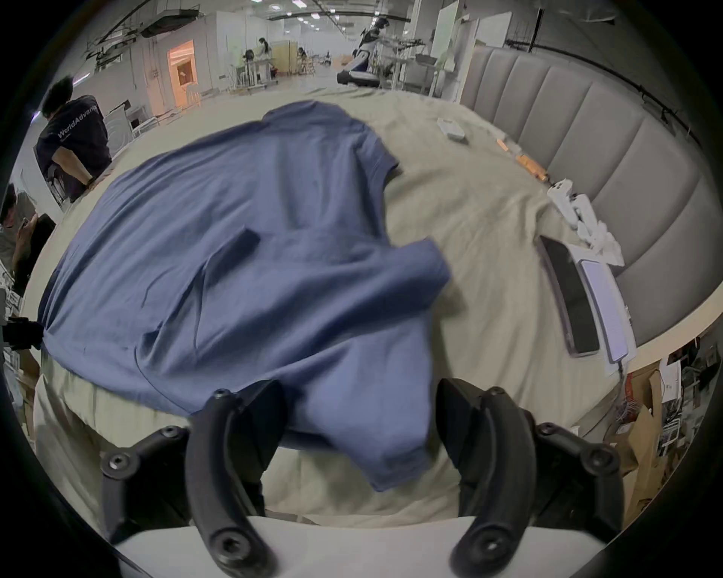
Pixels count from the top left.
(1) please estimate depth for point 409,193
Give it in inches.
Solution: 9.0 inches
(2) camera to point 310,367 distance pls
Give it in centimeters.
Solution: 15.0 centimeters
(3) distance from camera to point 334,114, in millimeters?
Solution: 319 millimeters
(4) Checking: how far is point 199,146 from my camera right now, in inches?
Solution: 10.4 inches
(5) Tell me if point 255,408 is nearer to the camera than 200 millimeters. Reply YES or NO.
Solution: YES
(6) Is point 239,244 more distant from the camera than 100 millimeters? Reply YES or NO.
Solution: YES
